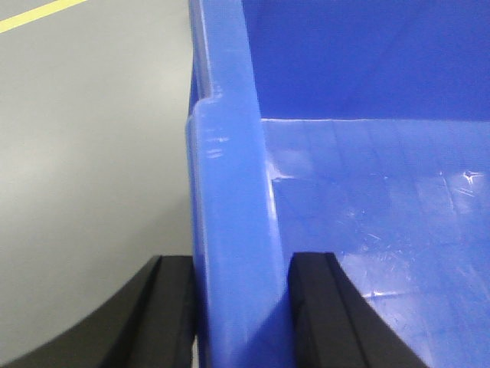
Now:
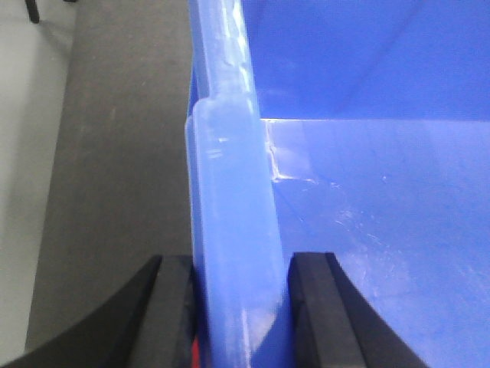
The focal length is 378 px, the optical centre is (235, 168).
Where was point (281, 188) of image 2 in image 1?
[281, 188]
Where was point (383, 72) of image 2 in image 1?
[388, 69]
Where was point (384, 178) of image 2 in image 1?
[389, 177]
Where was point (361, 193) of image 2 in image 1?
[366, 193]
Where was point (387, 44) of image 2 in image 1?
[394, 40]
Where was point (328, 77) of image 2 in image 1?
[332, 74]
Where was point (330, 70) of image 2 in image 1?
[335, 67]
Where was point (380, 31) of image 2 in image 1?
[386, 26]
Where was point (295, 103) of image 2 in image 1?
[298, 101]
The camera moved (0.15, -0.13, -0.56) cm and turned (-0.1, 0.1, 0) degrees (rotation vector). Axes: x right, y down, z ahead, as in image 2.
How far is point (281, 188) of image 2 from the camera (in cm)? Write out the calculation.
Match in image 1: (281, 188)
Lens distortion: small
With the camera's turn undone = (281, 188) rotated by (0.1, -0.1, 0) degrees = (280, 187)
Parallax in x = 280 - 281 = -1 px, too small to triangulate
Estimated depth ≈ 30.9 cm
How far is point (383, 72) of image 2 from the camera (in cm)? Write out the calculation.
Match in image 1: (388, 69)
Lens distortion: small
With the camera's turn undone = (388, 69) rotated by (0.1, -0.1, 0) degrees = (387, 68)
Parallax in x = 387 - 383 = 4 px, too small to triangulate
Estimated depth ≈ 27.5 cm
